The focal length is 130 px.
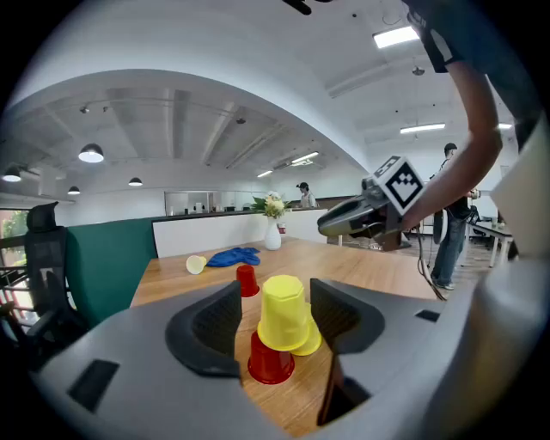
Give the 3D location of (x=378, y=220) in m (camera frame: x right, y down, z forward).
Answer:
(0.170, 0.001, 0.182)

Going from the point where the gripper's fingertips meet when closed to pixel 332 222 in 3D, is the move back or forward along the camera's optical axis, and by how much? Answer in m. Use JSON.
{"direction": "forward", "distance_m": 0.107}

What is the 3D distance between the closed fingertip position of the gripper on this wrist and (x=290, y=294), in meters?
0.03

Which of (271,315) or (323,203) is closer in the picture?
(271,315)

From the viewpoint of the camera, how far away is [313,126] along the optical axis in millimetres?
1538

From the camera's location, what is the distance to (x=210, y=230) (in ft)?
2.49

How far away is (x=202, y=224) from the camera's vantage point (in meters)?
0.72

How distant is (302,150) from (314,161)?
2.232ft

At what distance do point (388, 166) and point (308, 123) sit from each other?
1805mm

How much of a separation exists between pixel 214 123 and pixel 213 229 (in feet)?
12.04

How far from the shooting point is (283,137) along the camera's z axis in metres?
3.81

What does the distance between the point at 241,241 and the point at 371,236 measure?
81.2 cm

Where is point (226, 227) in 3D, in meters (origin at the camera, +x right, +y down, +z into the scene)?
(-0.323, 0.049, 0.820)

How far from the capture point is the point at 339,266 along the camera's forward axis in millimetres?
487

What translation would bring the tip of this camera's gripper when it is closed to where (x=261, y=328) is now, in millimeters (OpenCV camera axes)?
(-26, 90, 31)

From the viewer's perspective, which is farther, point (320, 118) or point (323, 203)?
point (323, 203)

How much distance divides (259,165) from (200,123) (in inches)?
128.28

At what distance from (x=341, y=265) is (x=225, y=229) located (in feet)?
2.29

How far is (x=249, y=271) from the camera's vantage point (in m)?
0.34

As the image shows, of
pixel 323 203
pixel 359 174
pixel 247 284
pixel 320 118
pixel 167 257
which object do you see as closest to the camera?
pixel 247 284

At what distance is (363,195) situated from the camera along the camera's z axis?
8.86 inches

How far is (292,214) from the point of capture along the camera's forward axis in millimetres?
1209

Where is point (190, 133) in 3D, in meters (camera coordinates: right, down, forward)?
(-2.574, -2.607, 3.071)

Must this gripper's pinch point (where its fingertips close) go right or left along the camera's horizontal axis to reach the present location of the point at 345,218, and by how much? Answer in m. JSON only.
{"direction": "right", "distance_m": 0.109}

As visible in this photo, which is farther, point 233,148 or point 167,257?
point 233,148

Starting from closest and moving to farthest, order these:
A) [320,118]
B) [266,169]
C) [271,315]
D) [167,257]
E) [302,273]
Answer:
[271,315]
[302,273]
[167,257]
[320,118]
[266,169]

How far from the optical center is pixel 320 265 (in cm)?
51.0
